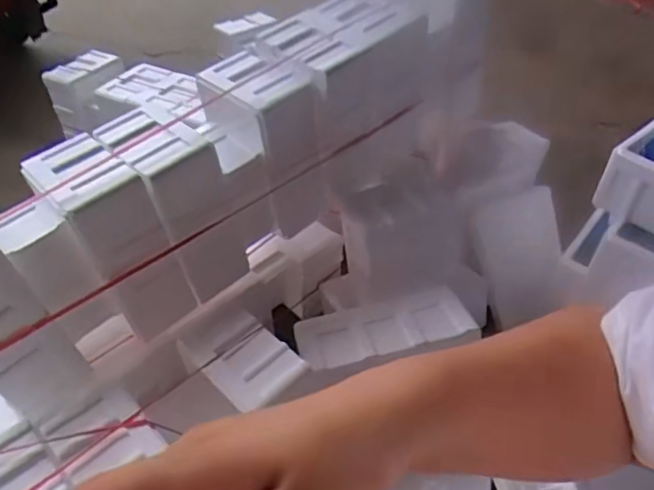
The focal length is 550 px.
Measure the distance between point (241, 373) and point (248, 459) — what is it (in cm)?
87.6

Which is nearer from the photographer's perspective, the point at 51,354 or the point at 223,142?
the point at 51,354

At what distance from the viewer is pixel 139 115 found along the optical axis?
117.3cm

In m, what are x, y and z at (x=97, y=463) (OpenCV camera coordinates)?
(-0.386, 0.367, 0.922)

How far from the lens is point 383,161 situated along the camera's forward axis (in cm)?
149.0

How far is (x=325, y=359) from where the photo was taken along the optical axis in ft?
3.792

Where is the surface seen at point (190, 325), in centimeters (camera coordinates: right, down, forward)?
(-30.0, 17.7, 121.2)

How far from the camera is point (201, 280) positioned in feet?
4.111

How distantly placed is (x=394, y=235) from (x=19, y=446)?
90.1cm

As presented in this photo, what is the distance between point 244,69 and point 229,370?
654mm

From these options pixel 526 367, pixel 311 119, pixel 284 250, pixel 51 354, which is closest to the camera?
pixel 526 367

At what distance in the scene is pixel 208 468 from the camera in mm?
184

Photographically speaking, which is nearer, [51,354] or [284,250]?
[51,354]

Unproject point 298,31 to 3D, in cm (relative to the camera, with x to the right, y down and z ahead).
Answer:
(-7.0, -51.9, 133.5)

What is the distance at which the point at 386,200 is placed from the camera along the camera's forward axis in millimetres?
1364

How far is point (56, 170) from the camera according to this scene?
1064 mm

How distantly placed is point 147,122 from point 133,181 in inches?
7.78

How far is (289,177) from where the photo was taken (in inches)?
50.59

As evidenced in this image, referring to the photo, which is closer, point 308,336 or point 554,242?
point 308,336

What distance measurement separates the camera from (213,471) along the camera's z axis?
0.603ft

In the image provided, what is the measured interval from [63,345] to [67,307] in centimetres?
9.5

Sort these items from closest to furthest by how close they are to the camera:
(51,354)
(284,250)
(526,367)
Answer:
1. (526,367)
2. (51,354)
3. (284,250)

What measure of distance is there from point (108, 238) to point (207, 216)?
0.209 meters
